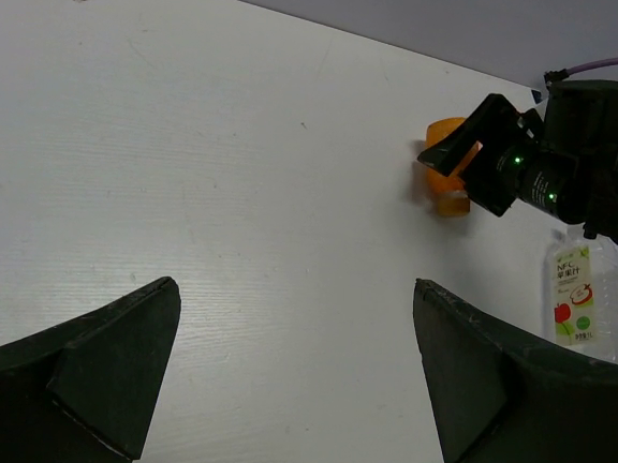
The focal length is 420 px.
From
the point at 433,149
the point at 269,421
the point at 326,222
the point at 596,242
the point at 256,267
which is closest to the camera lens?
the point at 269,421

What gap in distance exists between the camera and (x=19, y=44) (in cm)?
38.7

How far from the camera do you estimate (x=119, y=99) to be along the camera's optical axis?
410mm

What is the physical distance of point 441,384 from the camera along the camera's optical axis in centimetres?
11.5

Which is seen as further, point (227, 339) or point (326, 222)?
point (326, 222)

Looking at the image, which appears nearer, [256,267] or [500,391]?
[500,391]

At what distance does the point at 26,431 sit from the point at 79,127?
1.234 feet

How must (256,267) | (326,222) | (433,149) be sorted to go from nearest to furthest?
1. (256,267)
2. (326,222)
3. (433,149)

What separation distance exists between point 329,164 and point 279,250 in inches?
5.11

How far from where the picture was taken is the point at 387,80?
59.0 centimetres

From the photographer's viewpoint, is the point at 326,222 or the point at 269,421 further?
the point at 326,222

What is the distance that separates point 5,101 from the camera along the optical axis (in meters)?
0.364

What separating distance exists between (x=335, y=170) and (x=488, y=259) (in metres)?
0.240

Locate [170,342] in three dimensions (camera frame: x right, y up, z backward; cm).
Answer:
(-4.7, -3.7, -14.1)

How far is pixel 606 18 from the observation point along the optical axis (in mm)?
623

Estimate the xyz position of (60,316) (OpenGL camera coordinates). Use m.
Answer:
(-0.194, -0.067, -0.325)

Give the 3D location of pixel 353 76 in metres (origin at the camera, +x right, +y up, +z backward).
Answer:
(0.059, 0.206, -0.564)

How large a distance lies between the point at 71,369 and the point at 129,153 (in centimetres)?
35.0

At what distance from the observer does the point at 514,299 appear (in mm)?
548

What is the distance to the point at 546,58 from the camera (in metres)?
0.692

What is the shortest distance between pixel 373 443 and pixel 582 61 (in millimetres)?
703

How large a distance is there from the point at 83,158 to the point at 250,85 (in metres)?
0.202

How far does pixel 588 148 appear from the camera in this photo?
0.343 meters
